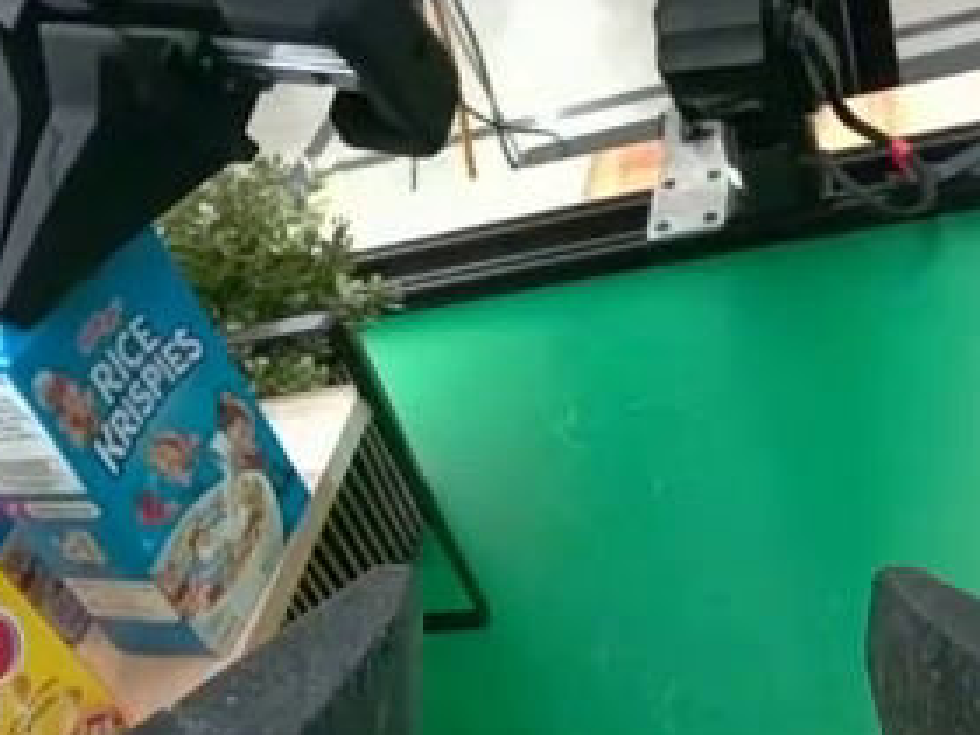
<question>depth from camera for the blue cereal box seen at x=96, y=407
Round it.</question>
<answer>30 centimeters.</answer>
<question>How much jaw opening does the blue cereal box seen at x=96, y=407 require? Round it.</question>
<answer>8 centimeters.</answer>
